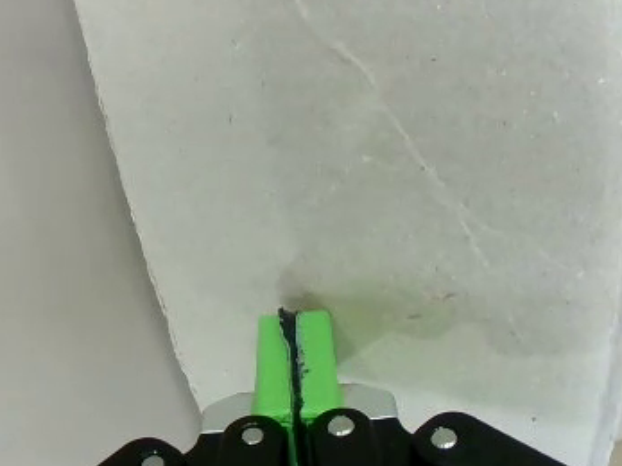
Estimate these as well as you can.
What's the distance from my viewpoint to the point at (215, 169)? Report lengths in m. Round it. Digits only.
0.14
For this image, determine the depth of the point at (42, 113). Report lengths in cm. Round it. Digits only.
19
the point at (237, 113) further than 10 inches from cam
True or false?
false
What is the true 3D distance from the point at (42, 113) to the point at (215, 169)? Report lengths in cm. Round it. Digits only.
8
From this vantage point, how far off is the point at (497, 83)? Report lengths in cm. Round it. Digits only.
12
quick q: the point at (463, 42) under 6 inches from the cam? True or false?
true
